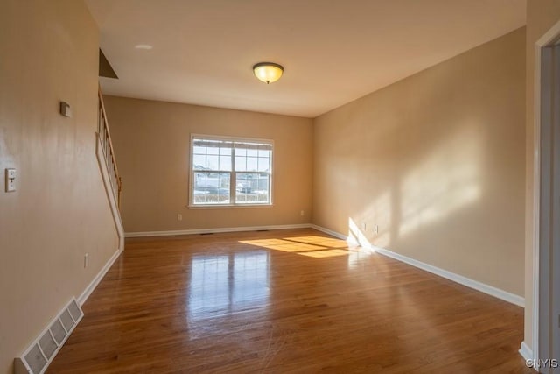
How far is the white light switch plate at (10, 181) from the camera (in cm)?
145.6
